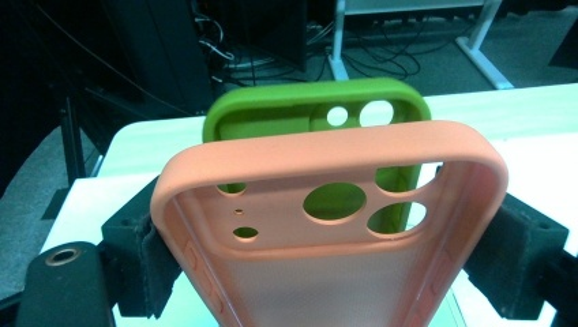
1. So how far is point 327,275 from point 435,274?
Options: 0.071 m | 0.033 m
0.033 m
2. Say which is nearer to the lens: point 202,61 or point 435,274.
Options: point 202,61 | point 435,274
point 435,274
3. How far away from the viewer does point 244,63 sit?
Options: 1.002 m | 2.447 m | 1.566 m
1.566 m
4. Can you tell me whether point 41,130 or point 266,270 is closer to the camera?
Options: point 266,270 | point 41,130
point 266,270
